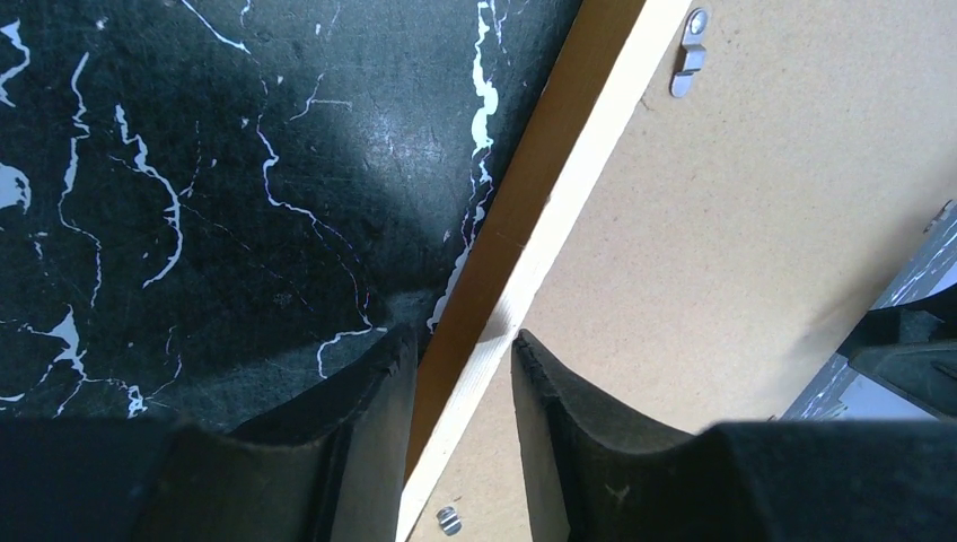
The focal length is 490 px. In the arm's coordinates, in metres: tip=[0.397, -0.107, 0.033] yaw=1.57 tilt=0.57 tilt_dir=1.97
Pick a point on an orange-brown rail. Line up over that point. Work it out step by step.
Orange-brown rail: pixel (542, 169)
Spot straight below the gripper: (444, 312)
Gap right in the image ~ 0.028 m
Gap up in the image ~ 0.046 m
Image right, in the arm's axes = (cos(yaw), sin(yaw)) = (cos(1.57), sin(1.57)) = (0.001, 1.000)
Image up, in the arm's axes = (-sin(yaw), cos(yaw)) = (-1.000, 0.001)
Move = gap right * image right + gap up * image up = 0.028 * (0.001, 1.000) + 0.046 * (-1.000, 0.001) = (-0.046, 0.028) m
New position = tip + move = (0.397, -0.107) + (-0.046, 0.028) = (0.351, -0.079) m
Length of the move = sqrt((-0.046)**2 + 0.028**2) = 0.054 m
Lined up already (within 0.02 m)? 0.054 >= 0.02, so no
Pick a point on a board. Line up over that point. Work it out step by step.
Board: pixel (767, 226)
Spot straight below the gripper: (444, 312)
Gap right in the image ~ 0.157 m
Gap up in the image ~ -0.010 m, ignoring height (the point only appears above the landing spot because of the viewpoint)
Image right, in the arm's axes = (cos(yaw), sin(yaw)) = (cos(1.57), sin(1.57)) = (0.001, 1.000)
Image up, in the arm's axes = (-sin(yaw), cos(yaw)) = (-1.000, 0.001)
Move = gap right * image right + gap up * image up = 0.157 * (0.001, 1.000) + (-0.010) * (-1.000, 0.001) = (0.010, 0.157) m
New position = tip + move = (0.397, -0.107) + (0.010, 0.157) = (0.407, 0.050) m
Length of the move = sqrt(0.010**2 + 0.157**2) = 0.157 m
Lined up already (within 0.02 m)? 0.157 >= 0.02, so no
